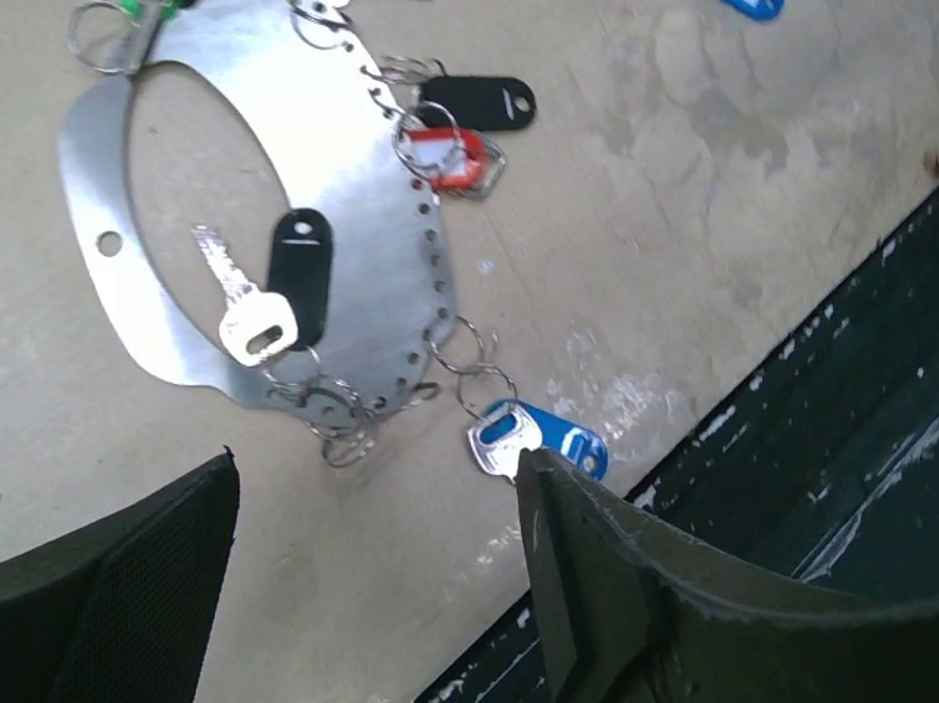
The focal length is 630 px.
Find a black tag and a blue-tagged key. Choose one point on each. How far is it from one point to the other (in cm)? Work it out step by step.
Black tag: at (299, 265), depth ≈ 21.9 cm
Blue-tagged key: at (560, 430), depth ≈ 22.7 cm
Difference in the image plane ≈ 10.9 cm
Depth difference = 22.7 - 21.9 = 0.8 cm
Distance = √(difference in the image plane² + depth difference²) = √(10.9² + 0.8²) = 10.9 cm
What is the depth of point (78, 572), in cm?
7.9
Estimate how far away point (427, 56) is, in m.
0.244
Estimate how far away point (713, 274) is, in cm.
25.0
